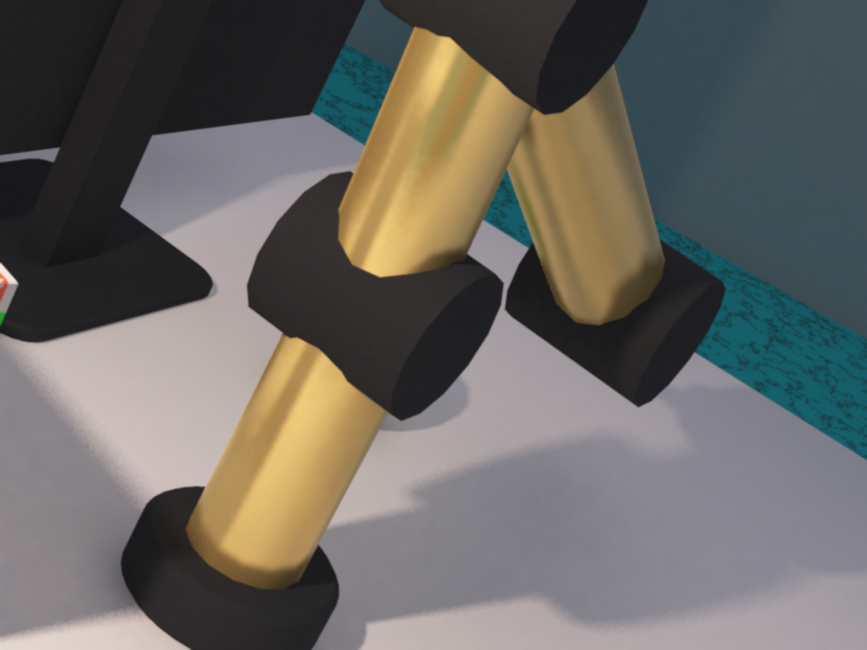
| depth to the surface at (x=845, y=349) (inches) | 162.3 |
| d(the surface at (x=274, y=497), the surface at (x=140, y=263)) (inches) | 15.1 |
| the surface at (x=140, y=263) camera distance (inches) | 51.0 |
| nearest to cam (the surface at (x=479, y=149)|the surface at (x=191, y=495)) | surface at (x=479, y=149) |
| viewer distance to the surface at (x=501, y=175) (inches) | 35.0 |
